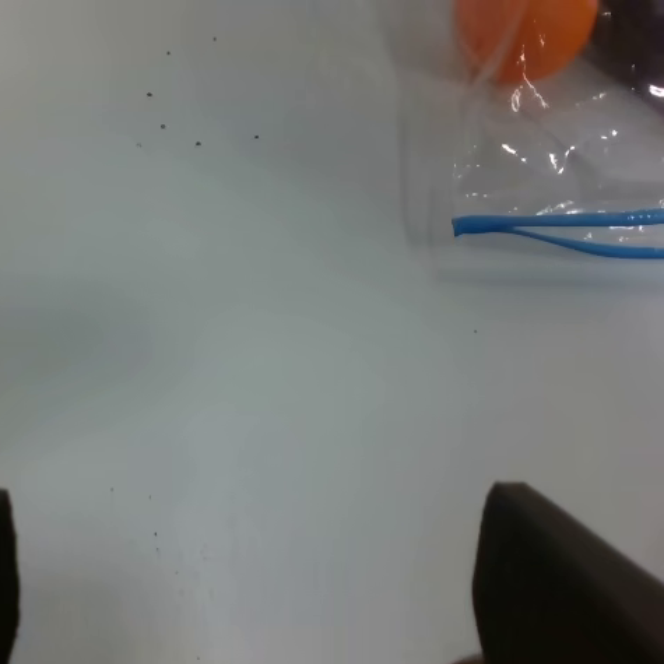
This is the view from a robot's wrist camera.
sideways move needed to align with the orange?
0.176 m right.
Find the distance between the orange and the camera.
0.477 m.
